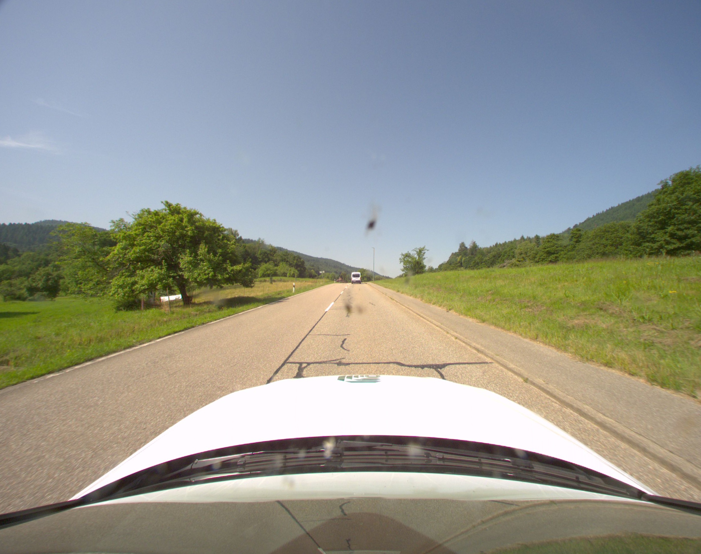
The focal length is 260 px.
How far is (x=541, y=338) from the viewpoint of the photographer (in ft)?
17.9

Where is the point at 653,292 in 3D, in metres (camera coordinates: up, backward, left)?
(-0.36, -5.56, -6.31)

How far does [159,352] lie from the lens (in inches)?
224

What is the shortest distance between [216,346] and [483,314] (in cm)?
762

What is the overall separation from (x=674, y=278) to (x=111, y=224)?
39.5 m

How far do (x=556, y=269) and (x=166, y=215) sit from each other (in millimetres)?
20735

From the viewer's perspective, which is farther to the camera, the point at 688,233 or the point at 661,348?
the point at 688,233

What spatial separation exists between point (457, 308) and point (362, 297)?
966cm

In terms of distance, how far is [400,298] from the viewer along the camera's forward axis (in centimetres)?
1711

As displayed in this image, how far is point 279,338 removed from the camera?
22.0ft

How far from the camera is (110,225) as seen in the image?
26947 mm

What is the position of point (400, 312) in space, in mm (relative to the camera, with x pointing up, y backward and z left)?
(-1547, -10972, -1889)

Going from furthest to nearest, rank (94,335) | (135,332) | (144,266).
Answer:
(144,266) > (135,332) > (94,335)

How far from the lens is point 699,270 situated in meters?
6.17

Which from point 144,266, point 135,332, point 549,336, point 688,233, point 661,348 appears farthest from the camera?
point 688,233

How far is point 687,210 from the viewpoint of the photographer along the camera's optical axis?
3138 centimetres

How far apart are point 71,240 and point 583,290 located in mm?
34944

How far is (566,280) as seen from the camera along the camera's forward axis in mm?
8257

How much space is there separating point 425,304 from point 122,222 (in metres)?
32.1

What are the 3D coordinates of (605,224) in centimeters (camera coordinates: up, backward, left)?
(1124, -5854, -5581)

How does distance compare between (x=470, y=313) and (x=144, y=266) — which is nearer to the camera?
(x=470, y=313)

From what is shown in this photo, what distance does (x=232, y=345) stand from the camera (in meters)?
6.20
